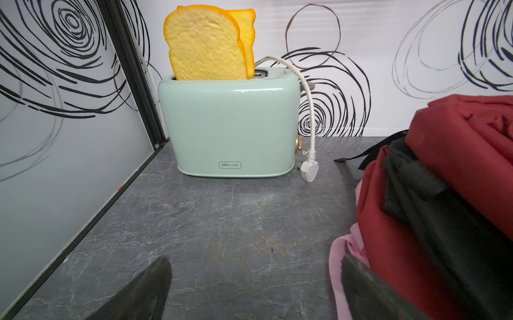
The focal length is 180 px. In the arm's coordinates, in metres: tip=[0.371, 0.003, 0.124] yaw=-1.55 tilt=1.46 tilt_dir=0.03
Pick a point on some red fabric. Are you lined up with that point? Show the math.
Red fabric: at (460, 134)
Spot straight below the gripper: below the picture
Error right in the picture: about 0.143 m
Error up in the picture: about 0.062 m
Picture right, in the arm's axes = (cos(yaw), sin(yaw)) = (cos(-1.55), sin(-1.55)) = (0.021, -1.000)
Picture up, in the arm's axes = (-sin(yaw), cos(yaw)) = (1.000, 0.021)
Move = error right * picture right + error up * picture up = 0.143 * (0.021, -1.000) + 0.062 * (1.000, 0.021) = (0.065, -0.142) m
Goal = tip + move = (0.371, 0.003) + (0.065, -0.142) = (0.436, -0.139) m
Length of the move = sqrt(0.065^2 + (-0.142)^2) = 0.156 m
Lined up (within 0.02 m)? 0.156 >= 0.02, so no
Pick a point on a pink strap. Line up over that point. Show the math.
Pink strap: at (353, 238)
Spot straight below the gripper: below the picture
Error right in the picture: about 0.118 m
Error up in the picture: about 0.081 m
Picture right, in the arm's axes = (cos(yaw), sin(yaw)) = (cos(-1.55), sin(-1.55)) = (0.021, -1.000)
Picture up, in the arm's axes = (-sin(yaw), cos(yaw)) = (1.000, 0.021)
Move = error right * picture right + error up * picture up = 0.118 * (0.021, -1.000) + 0.081 * (1.000, 0.021) = (0.083, -0.116) m
Goal = tip + move = (0.371, 0.003) + (0.083, -0.116) = (0.454, -0.113) m
Length of the move = sqrt(0.083^2 + (-0.116)^2) = 0.143 m
Lined up already (within 0.02 m)? 0.143 >= 0.02, so no
